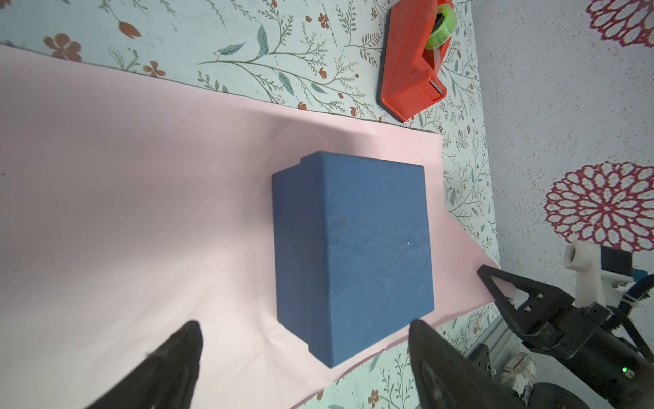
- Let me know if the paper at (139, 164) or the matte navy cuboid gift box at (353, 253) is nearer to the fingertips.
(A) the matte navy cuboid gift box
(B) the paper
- A
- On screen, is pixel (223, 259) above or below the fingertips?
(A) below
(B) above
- B
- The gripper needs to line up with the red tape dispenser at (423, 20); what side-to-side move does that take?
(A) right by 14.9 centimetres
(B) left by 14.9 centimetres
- A
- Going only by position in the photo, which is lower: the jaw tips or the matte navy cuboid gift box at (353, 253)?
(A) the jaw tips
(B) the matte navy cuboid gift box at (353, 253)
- A
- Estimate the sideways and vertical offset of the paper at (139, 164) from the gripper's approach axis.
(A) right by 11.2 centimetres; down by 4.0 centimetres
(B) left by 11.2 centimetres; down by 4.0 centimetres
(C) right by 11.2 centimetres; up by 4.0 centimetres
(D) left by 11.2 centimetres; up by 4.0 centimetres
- D
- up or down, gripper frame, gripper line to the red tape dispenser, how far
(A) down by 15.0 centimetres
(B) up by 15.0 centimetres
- B
